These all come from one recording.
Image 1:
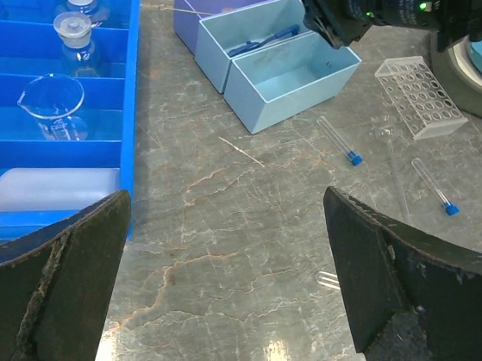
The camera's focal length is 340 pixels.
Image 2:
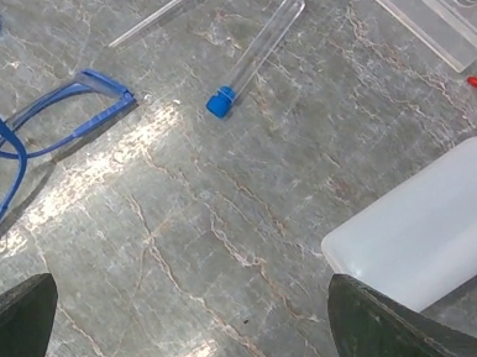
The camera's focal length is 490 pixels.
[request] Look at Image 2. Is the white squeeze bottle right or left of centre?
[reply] Right
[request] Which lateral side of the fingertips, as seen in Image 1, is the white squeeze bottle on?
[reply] Left
